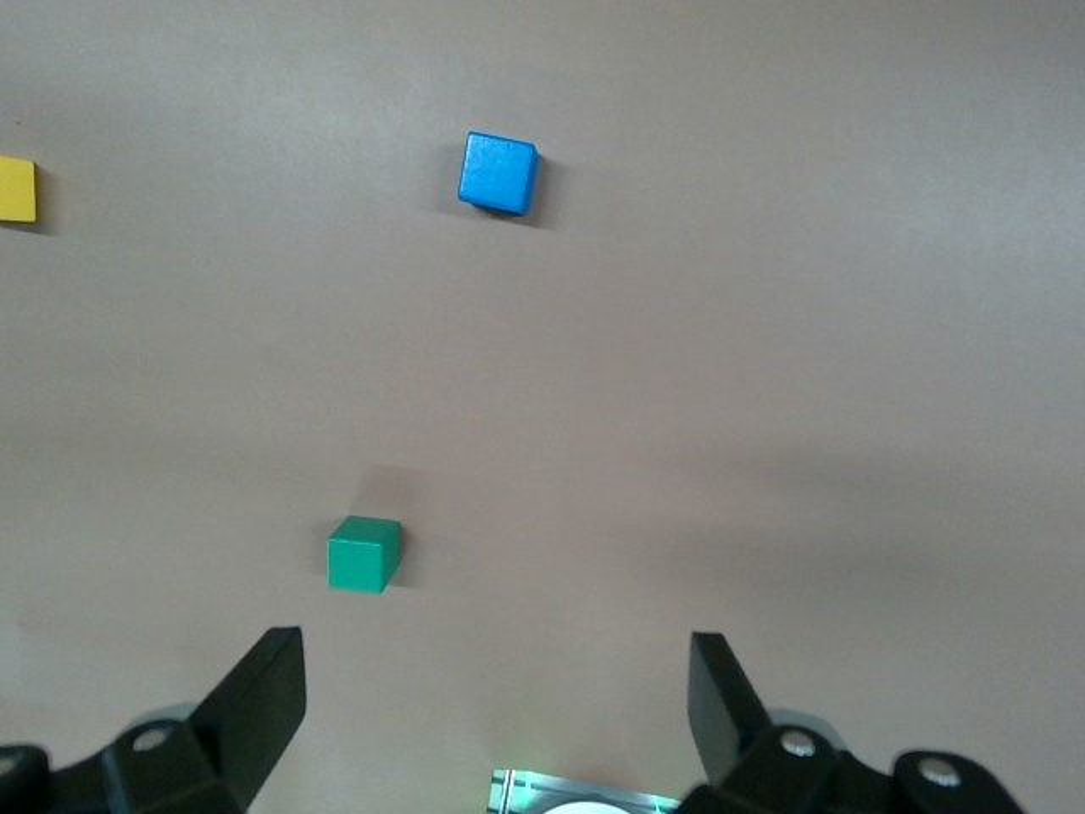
Prompt: If some code reports x(the yellow cube seen at (x=12, y=204)) > x(the blue block seen at (x=499, y=165)) for this photo, which way across the image, left or right, does its x-axis run?
Response: left

Prompt: A tool is carried from the yellow cube seen at (x=12, y=204) straight over to the blue block seen at (x=499, y=165). Does it head left or right in the picture?
Response: right

